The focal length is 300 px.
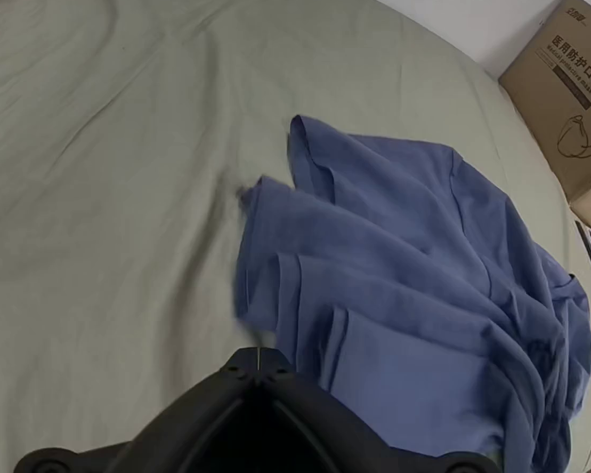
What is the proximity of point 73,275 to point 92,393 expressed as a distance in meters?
0.064

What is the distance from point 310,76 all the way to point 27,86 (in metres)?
0.291

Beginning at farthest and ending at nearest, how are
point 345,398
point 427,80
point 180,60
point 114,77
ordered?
1. point 427,80
2. point 180,60
3. point 114,77
4. point 345,398

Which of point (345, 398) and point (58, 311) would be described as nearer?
point (58, 311)

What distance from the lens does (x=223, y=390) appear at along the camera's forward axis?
0.080 m

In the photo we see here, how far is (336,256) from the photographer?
19.5cm

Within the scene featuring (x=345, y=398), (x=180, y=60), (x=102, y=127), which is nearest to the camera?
(x=345, y=398)

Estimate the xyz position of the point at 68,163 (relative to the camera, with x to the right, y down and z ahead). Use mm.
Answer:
(-150, -47, 159)

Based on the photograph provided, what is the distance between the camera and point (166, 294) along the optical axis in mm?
153

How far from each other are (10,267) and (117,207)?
77 millimetres

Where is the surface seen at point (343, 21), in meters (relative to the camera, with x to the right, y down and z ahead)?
(0.100, -0.395, 0.467)

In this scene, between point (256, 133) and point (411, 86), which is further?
point (411, 86)

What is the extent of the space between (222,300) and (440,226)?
0.190 m

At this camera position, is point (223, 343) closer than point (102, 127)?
Yes

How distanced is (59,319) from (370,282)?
7.16 inches

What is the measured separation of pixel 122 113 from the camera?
0.194m

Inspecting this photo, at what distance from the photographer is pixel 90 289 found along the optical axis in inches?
5.36

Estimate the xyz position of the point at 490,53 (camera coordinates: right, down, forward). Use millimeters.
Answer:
(725, -636, 819)

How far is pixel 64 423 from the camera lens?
101 mm

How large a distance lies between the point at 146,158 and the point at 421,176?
24.7 centimetres

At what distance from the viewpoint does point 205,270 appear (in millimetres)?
169

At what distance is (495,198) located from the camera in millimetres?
294

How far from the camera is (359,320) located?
177mm
